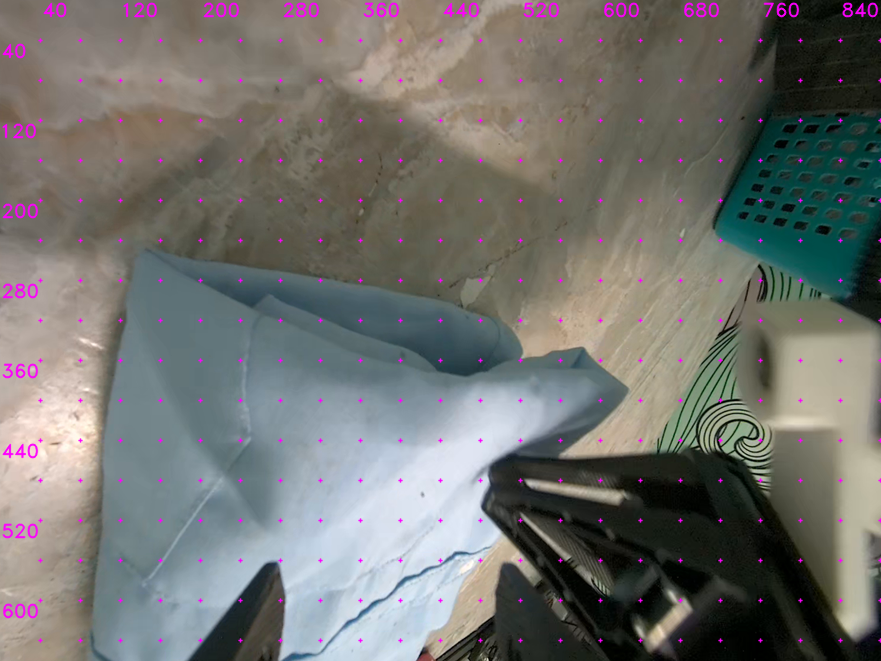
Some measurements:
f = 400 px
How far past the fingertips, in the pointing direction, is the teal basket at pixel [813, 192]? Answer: 25.4 cm
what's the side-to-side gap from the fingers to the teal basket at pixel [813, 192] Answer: right: 32.4 cm
